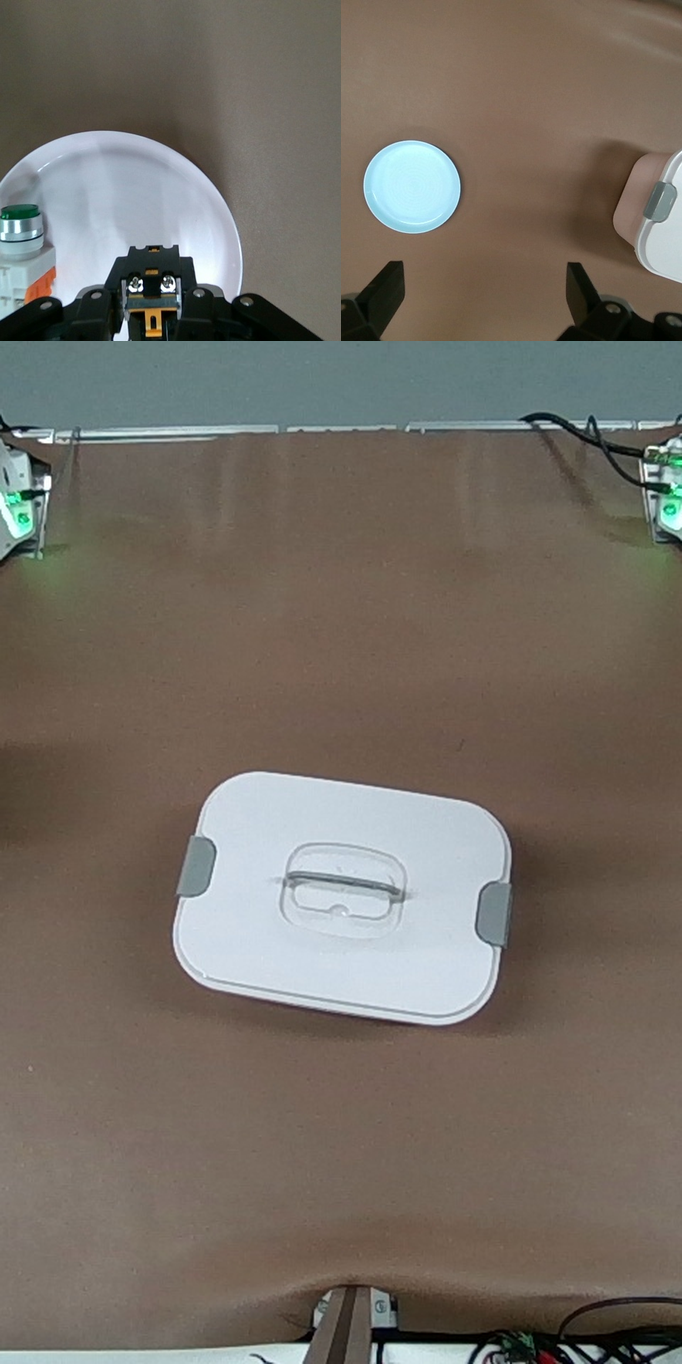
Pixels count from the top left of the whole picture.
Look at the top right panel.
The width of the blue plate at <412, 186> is 18.8 cm.
